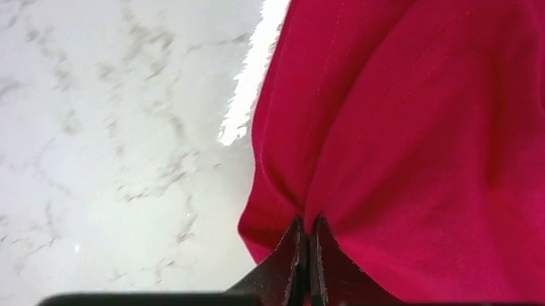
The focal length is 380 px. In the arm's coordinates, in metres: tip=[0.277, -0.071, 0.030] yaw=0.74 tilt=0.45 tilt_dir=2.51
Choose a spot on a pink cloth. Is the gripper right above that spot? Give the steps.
Pink cloth: at (437, 110)
Going straight down, the gripper lands at: (311, 214)
Offset right in the picture ≈ 0.048 m
Offset up in the picture ≈ 0.043 m
Picture right, in the arm's axes = (cos(yaw), sin(yaw)) = (cos(0.74), sin(0.74)) = (0.738, 0.674)
Picture up, in the arm's axes = (-sin(yaw), cos(yaw)) = (-0.674, 0.738)
Move = offset right × picture right + offset up × picture up = 0.048 × (0.738, 0.674) + 0.043 × (-0.674, 0.738) = (0.006, 0.064) m
Goal = tip + move = (0.277, -0.071) + (0.006, 0.064) = (0.283, -0.007) m
Length of the move = √(0.006² + 0.064²) = 0.064 m
Lined up (within 0.02 m)? 0.064 ≥ 0.02, so no
